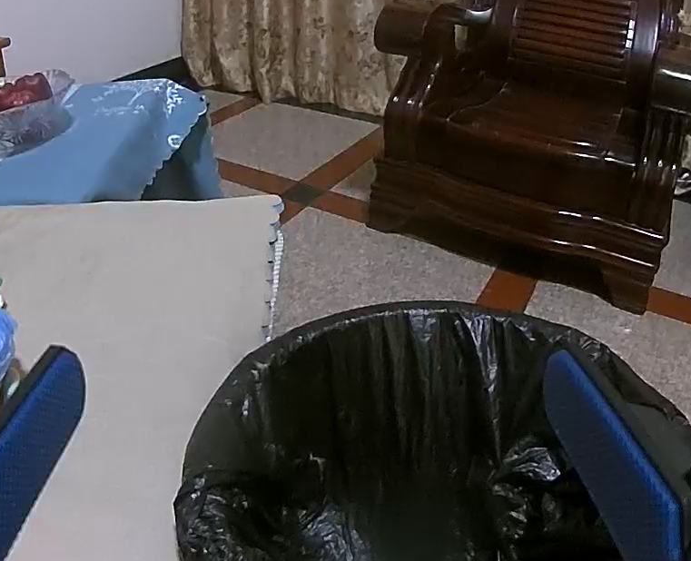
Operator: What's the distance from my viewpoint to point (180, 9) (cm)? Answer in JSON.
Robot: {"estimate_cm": 246.5}
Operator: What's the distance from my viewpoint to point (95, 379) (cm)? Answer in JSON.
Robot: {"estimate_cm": 44.3}
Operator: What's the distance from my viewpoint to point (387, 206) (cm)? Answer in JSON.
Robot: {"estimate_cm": 152.2}
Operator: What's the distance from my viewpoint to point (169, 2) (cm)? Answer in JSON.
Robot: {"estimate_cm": 238.9}
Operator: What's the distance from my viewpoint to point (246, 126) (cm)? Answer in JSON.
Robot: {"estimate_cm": 220.1}
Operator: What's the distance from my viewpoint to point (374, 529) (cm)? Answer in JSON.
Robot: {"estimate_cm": 45.9}
